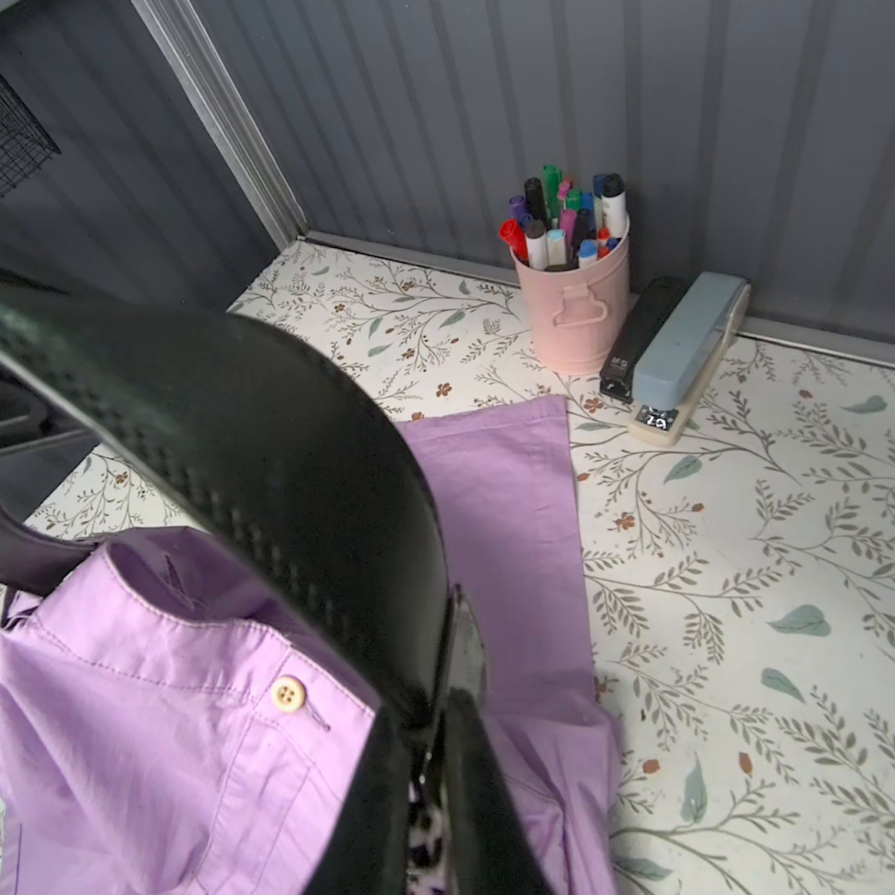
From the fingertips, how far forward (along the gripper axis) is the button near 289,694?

9.5 cm.

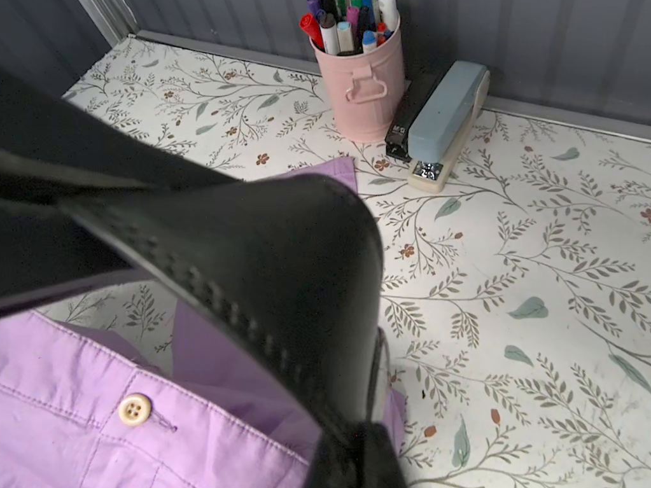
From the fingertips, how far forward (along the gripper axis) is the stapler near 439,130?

32.9 cm.

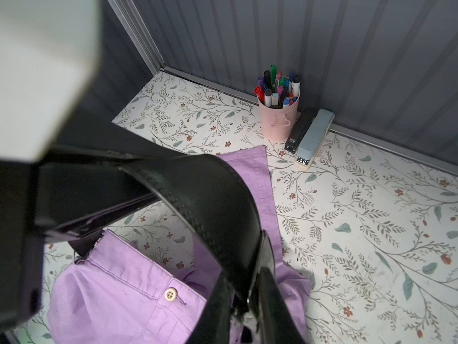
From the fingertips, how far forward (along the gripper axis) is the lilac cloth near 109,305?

8.4 cm.

